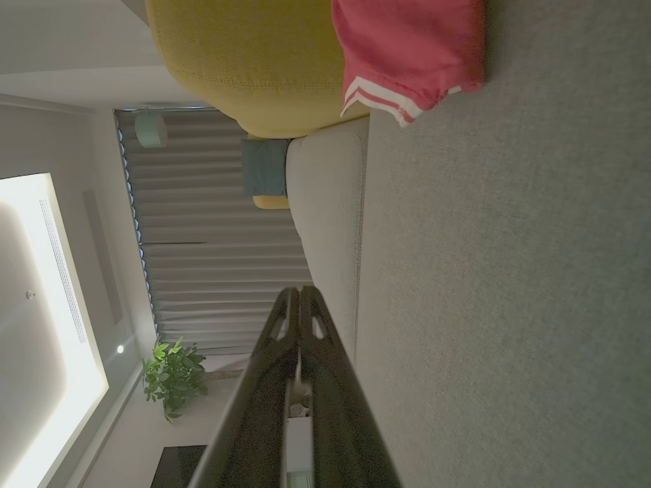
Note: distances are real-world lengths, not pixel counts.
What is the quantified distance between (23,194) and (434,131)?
3.152 metres

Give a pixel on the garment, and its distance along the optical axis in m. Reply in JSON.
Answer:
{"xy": [409, 50], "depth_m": 0.190}

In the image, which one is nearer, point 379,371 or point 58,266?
point 379,371

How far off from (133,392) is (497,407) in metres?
4.319

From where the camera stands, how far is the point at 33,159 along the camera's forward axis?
8.178ft

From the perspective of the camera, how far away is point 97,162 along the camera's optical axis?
3384 millimetres

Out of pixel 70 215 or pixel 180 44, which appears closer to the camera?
pixel 180 44

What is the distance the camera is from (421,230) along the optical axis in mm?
248

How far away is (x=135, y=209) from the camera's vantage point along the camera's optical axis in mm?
3644

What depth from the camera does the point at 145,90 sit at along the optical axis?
92.22 inches

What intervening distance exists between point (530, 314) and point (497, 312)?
2.1 cm

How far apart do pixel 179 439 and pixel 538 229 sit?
3615 millimetres

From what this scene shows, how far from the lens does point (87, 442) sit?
2.770 metres

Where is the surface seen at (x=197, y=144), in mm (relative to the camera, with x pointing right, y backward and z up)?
(-1365, -3551, 1059)

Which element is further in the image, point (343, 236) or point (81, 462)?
point (81, 462)

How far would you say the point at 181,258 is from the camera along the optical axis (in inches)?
152.09

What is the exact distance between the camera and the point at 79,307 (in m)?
2.813

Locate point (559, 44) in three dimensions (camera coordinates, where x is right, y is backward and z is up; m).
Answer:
(0.090, -0.139, 0.077)
